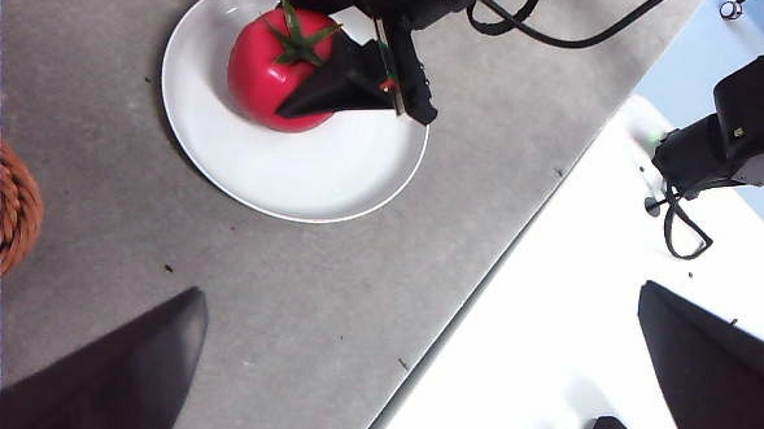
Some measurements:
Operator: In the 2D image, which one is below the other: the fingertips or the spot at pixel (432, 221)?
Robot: In the 2D image, the fingertips are below the spot at pixel (432, 221).
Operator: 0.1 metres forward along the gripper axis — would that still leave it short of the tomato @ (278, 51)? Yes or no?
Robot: yes
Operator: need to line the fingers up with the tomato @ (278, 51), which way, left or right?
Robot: Left.
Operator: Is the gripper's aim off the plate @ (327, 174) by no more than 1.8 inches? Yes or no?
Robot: no
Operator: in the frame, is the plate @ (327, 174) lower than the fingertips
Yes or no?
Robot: No.
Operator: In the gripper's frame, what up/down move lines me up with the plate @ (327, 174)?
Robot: Move the gripper 83 millimetres down.
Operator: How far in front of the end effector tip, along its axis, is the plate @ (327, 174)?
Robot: About 276 millimetres, forward only.
